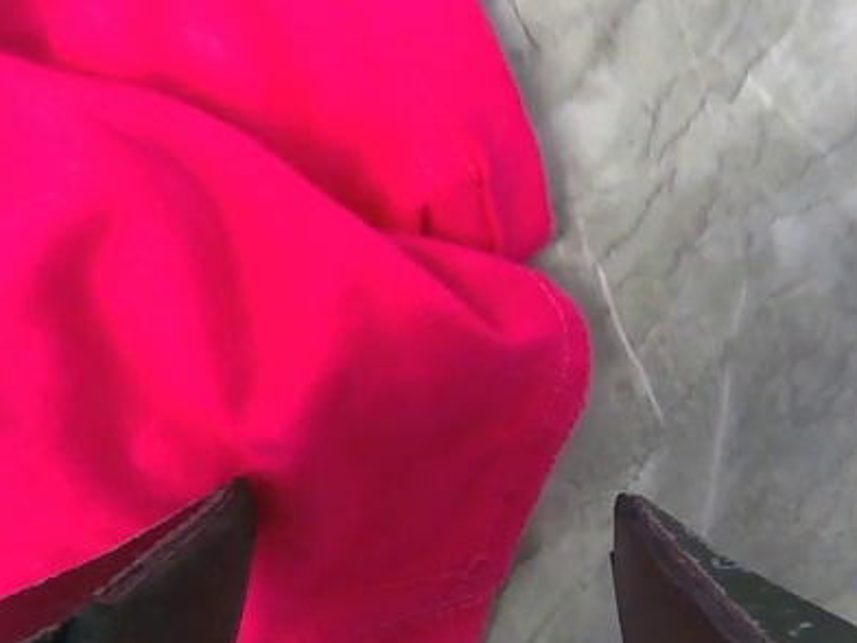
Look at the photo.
Question for the scene: gripper goes 8cm ahead in its facing direction — is the red cloth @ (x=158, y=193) still beyond it?
A: No B: Yes

A

Figure out whether the red cloth lies left or right of the hand.
A: left B: right

A

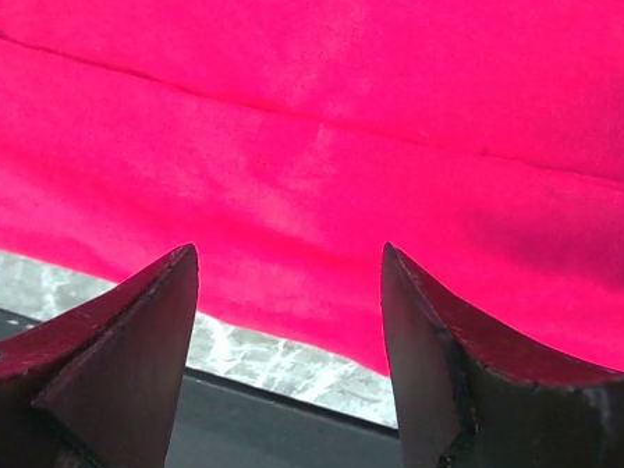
Question for the scene: gripper goes 4cm ahead in its facing direction — is the red cloth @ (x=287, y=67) still beyond it?
A: Yes B: No

A

